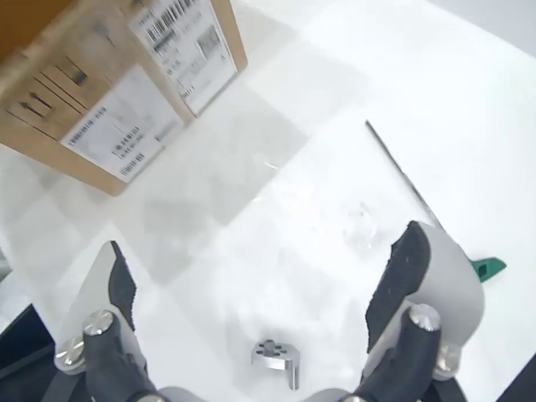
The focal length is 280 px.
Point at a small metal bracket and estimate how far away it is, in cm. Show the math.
Pixel: (279, 357)
Endpoints: (256, 344), (299, 372)
Apparent size = √((299 − 256)² + (372 − 344)²) = 51 px
True size ≈ 4.7 cm
Distance = focal length × true size ÷ apparent size = 280 × 4.7 ÷ 51 = 25.8 cm
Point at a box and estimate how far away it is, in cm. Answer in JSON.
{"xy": [135, 76], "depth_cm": 24.7}
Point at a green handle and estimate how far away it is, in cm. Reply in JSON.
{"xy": [488, 267], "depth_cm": 22.7}
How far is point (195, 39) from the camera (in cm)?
26.3
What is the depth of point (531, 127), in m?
0.254
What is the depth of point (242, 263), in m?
0.290
